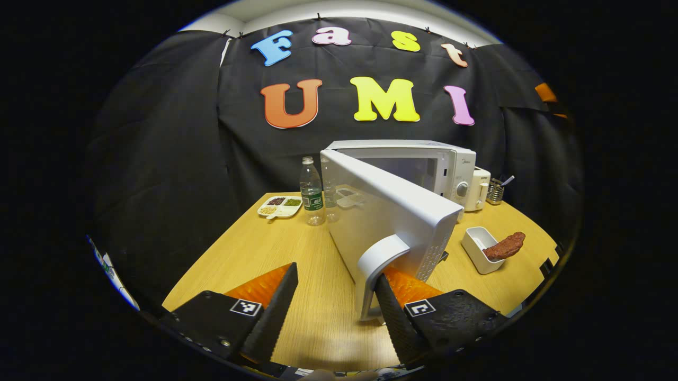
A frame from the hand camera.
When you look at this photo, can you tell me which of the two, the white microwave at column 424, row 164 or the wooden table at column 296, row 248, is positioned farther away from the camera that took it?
I think the white microwave.
